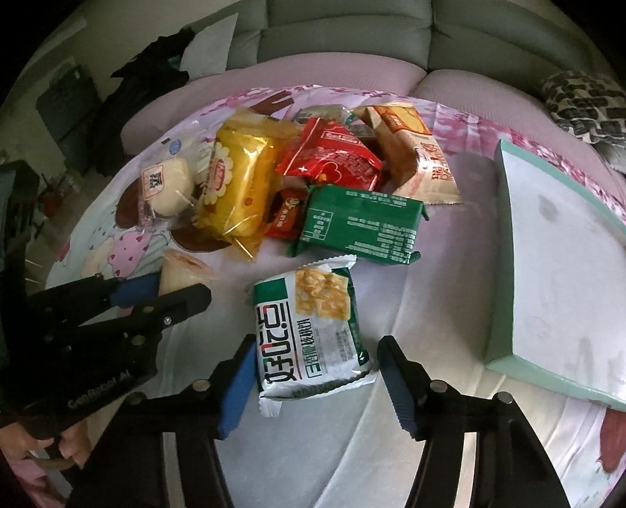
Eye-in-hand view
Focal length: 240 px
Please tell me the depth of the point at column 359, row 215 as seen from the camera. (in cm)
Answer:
13.6 centimeters
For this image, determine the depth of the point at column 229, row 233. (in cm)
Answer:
14.8 centimeters
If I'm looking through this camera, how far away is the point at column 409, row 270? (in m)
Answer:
0.143 meters
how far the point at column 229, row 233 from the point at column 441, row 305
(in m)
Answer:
0.140 meters
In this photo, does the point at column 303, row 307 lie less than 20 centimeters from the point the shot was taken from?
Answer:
yes
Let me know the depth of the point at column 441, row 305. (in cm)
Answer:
12.8 centimeters
